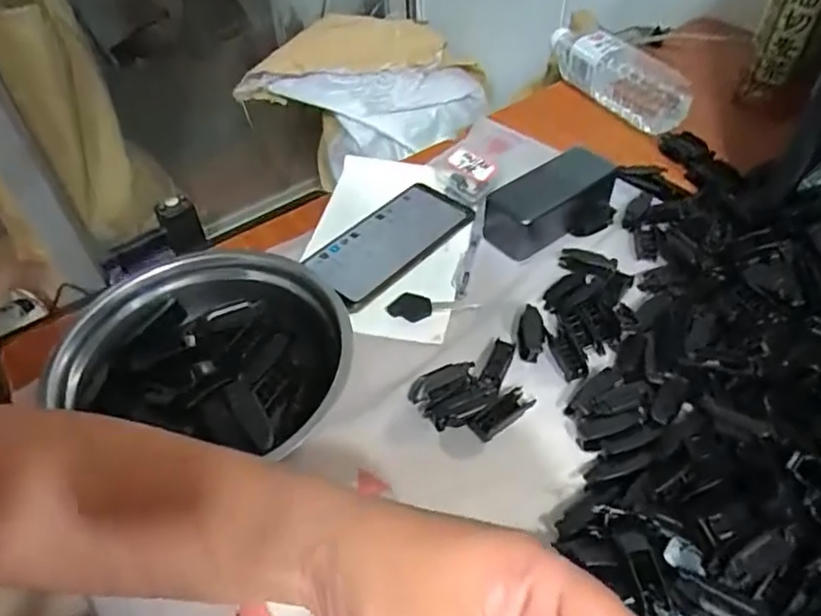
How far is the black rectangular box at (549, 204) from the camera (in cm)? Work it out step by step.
Edge pixels: (485, 240), (610, 162)
True span across the view ≈ 13.8 cm
Apparent span = √((610 − 485)² + (240 − 162)²) = 147 px
Focal length ≈ 590 px
Depth = focal length × true span ÷ apparent span = 590 × 13.8 ÷ 147 = 55.4 cm
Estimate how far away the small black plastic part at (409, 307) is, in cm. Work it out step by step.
Edge pixels: (391, 302), (431, 314)
True span across the view ≈ 3.6 cm
Apparent span = √((431 − 391)² + (314 − 302)²) = 42 px
Depth = focal length × true span ÷ apparent span = 590 × 3.6 ÷ 42 = 50.6 cm
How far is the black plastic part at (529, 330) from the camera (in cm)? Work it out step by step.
Edge pixels: (535, 306), (527, 362)
True span across the view ≈ 4.6 cm
Apparent span = √((535 − 527)² + (362 − 306)²) = 57 px
Depth = focal length × true span ÷ apparent span = 590 × 4.6 ÷ 57 = 47.6 cm
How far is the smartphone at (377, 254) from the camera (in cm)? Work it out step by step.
Edge pixels: (329, 286), (446, 196)
True span across the view ≈ 13.8 cm
Apparent span = √((446 − 329)² + (286 − 196)²) = 148 px
Depth = focal length × true span ÷ apparent span = 590 × 13.8 ÷ 148 = 55.0 cm
